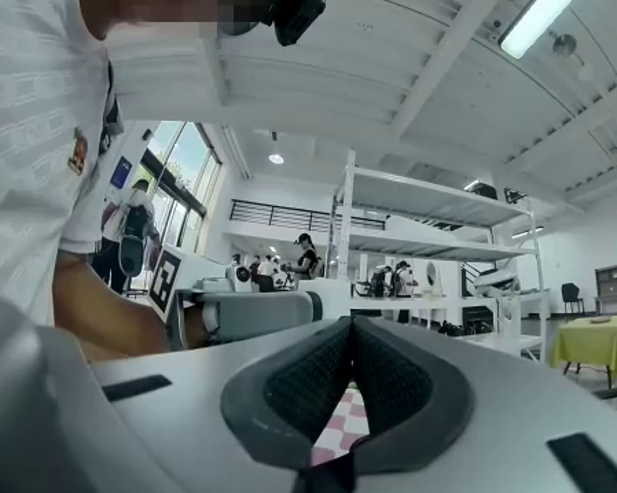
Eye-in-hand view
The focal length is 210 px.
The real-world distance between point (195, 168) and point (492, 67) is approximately 6.26 meters.
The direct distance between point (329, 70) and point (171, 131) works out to 4.03 meters.
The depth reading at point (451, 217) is 1.77 meters.
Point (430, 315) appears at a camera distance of 4.66 meters.
